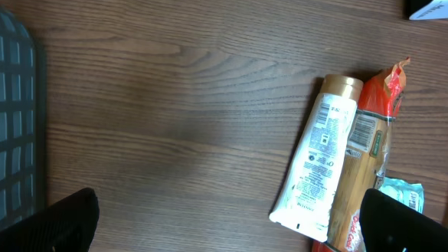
**Question:** What offset, measured in the gripper's frame, separates the fingertips from the tube located at [299, 212]?
**Answer:** right by 9.9 cm, down by 18.9 cm, forward by 16.8 cm

**Question:** From the tips of the fingers, how far is it to the green packet?
**Answer:** approximately 36.8 cm

